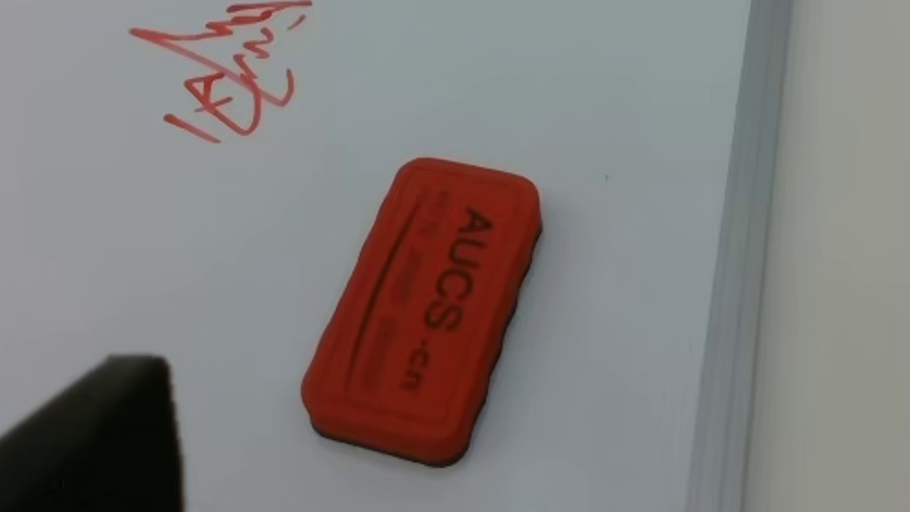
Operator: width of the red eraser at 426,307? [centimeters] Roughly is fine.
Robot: 6 centimeters
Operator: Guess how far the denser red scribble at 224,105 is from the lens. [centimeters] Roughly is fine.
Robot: 48 centimeters
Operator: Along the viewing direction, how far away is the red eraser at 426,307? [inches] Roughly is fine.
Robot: 15 inches
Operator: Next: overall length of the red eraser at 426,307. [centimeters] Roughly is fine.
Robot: 11 centimeters
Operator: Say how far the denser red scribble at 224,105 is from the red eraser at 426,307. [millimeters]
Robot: 153 millimeters
